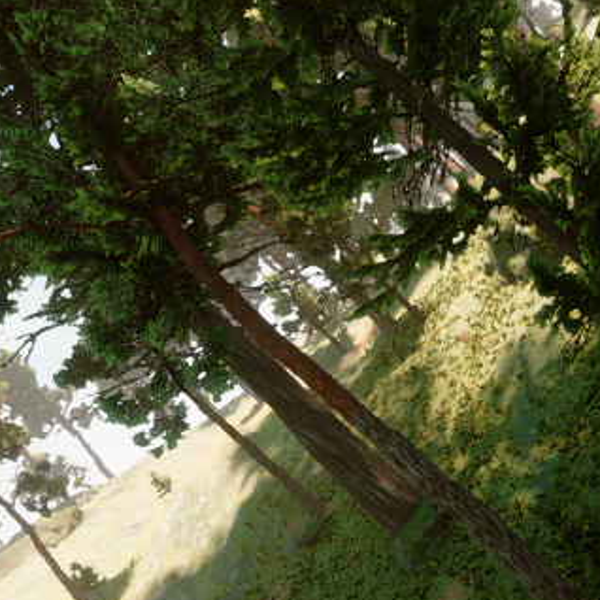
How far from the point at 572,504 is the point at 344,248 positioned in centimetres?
2170

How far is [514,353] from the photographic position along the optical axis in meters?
24.3

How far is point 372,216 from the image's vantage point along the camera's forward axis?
6168 centimetres

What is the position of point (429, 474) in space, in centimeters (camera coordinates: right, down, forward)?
(317, 415, 1428)

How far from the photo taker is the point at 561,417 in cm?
2022

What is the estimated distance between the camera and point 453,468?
2370 cm

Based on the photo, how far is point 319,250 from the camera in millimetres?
35178

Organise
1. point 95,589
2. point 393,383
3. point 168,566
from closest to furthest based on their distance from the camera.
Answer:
1. point 393,383
2. point 168,566
3. point 95,589

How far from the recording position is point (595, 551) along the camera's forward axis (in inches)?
482

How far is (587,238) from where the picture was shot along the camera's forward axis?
381 inches

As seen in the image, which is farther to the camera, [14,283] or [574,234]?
[14,283]

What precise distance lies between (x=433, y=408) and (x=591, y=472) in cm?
1151

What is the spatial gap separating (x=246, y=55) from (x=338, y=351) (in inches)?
1532

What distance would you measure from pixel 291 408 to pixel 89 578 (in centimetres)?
3485

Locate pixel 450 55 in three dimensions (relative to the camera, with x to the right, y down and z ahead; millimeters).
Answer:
(2996, -4821, 11424)

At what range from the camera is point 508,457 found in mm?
20664

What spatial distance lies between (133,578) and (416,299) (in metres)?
29.4

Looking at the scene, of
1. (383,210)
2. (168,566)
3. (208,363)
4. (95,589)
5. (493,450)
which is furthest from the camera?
(383,210)

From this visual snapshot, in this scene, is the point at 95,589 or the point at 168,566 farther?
the point at 95,589

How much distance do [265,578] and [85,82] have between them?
26.3 metres

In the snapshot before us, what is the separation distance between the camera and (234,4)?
14.4m

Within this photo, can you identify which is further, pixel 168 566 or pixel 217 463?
pixel 217 463

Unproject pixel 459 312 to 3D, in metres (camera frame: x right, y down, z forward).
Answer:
(8.74, 0.61, 31.68)
